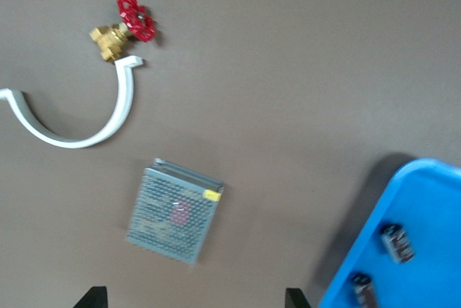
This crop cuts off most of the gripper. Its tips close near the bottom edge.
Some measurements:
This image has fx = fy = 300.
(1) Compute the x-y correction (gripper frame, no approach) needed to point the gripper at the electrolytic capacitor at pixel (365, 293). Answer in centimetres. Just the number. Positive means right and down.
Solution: (21.8, 10.3)
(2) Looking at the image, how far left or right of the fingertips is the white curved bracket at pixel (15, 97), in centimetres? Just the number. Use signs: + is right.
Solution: -25.0
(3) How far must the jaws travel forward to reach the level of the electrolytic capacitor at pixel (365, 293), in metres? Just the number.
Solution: 0.242
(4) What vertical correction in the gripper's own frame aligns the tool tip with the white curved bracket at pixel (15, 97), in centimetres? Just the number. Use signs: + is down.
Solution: -16.2
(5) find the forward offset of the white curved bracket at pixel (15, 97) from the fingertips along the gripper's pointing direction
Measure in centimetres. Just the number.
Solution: 23.8
